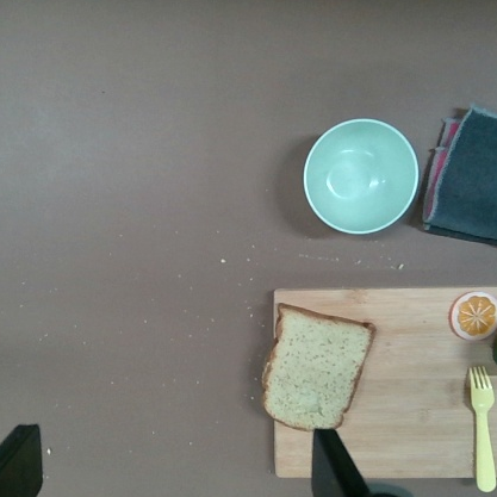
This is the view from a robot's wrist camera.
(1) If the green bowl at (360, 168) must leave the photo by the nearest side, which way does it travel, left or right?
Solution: right
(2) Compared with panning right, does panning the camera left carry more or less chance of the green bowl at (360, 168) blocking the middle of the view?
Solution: less
